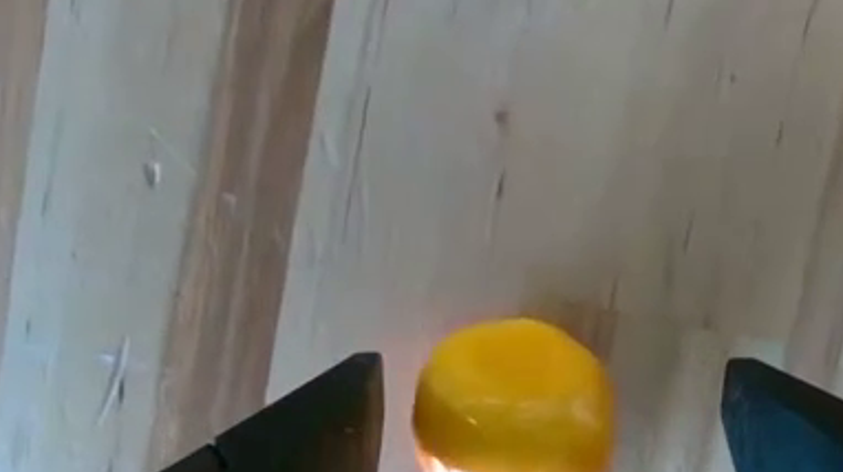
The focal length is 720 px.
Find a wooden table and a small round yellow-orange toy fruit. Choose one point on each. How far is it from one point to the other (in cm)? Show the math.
Wooden table: at (111, 137), depth ≈ 11.5 cm
Small round yellow-orange toy fruit: at (513, 422), depth ≈ 9.9 cm
Difference across the image ≈ 7.8 cm
Depth difference = 11.5 − 9.9 = 1.6 cm
Total distance = √(difference across the image² + depth difference²) = √(7.8² + 1.6²) = 8.0 cm
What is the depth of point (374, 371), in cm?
10.3
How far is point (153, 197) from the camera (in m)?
0.117
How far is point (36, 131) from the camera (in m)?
0.115
